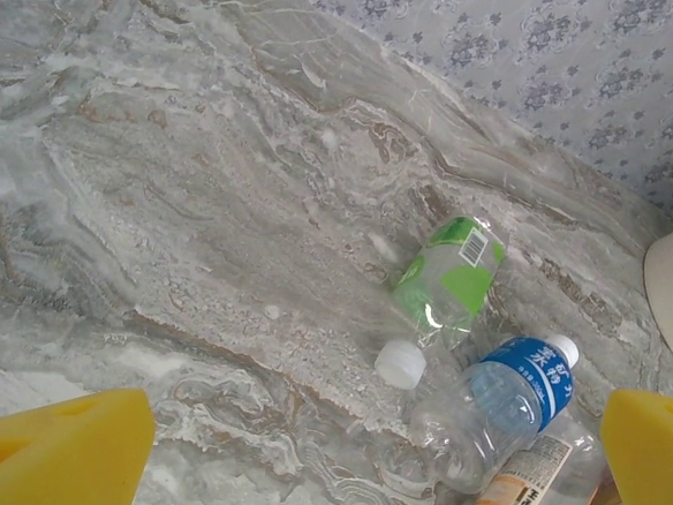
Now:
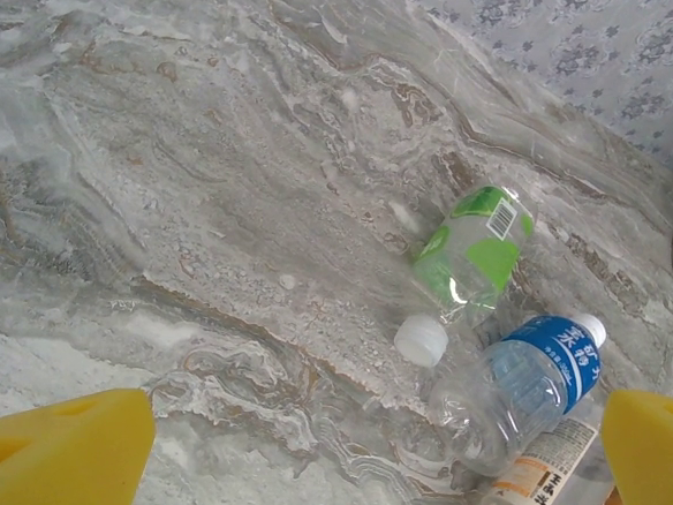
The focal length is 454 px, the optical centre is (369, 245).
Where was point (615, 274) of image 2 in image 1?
[589, 297]
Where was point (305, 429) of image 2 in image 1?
[291, 453]
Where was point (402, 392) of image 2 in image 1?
[384, 415]
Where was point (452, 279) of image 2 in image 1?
[428, 305]
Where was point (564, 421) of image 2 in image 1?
[540, 438]
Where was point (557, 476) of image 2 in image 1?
[534, 491]
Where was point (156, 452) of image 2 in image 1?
[147, 479]
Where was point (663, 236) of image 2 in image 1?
[633, 259]
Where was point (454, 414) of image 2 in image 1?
[435, 435]
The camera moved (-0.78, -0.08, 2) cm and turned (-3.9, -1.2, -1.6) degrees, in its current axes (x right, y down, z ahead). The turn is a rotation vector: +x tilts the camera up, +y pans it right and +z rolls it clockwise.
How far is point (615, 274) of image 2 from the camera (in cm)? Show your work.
Match in image 1: (589, 297)
Lens distortion: small
Corrected for the turn = (589, 297) rotated by (3.9, 1.2, 1.6) degrees = (598, 273)
Parallax in x = 598 - 615 = -17 px
Pixels from centre = 598 - 369 = 229 px
Depth = (focal length × move right - pixels from centre × move ahead) / parallax = (454 × (-0.78) - 229 × 2) / (-17) = (-354.12 - 458) / (-17) = -812.12 / (-17) = 47.8 cm
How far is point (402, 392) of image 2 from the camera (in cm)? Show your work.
Match in image 1: (384, 415)
Lens distortion: small
Corrected for the turn = (384, 415) rotated by (3.9, 1.2, 1.6) degrees = (389, 381)
Parallax in x = 389 - 402 = -13 px
Pixels from centre = 389 - 369 = 20 px
Depth = (focal length × move right - pixels from centre × move ahead) / parallax = (454 × (-0.78) - 20 × 2) / (-13) = (-354.12 - 40) / (-13) = -394.12 / (-13) = 30.3 cm
